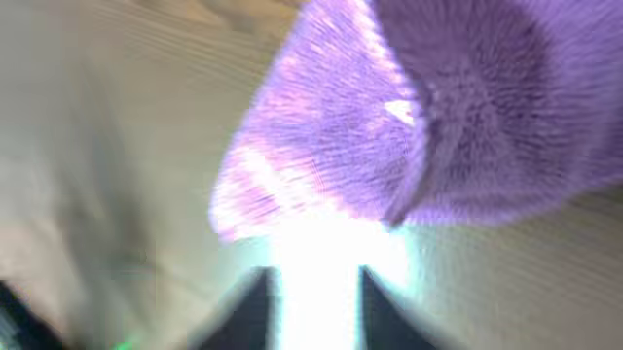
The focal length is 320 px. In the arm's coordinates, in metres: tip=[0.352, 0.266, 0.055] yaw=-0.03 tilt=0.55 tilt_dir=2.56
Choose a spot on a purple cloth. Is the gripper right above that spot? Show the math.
Purple cloth: pixel (498, 69)
Spot straight below the gripper: (369, 230)
Error right in the picture ~ 0.047 m
Error up in the picture ~ 0.068 m
Picture right, in the arm's axes = (cos(yaw), sin(yaw)) = (cos(-0.03), sin(-0.03)) = (1.000, -0.030)
Picture up, in the arm's axes = (-sin(yaw), cos(yaw)) = (0.030, 1.000)
Move = error right * picture right + error up * picture up = 0.047 * (1.000, -0.030) + 0.068 * (0.030, 1.000) = (0.049, 0.067) m
Goal = tip + move = (0.352, 0.266) + (0.049, 0.067) = (0.401, 0.333) m
Distance to move = sqrt(0.049**2 + 0.067**2) = 0.083 m
Lined up (within 0.02 m)? 0.083 >= 0.02, so no
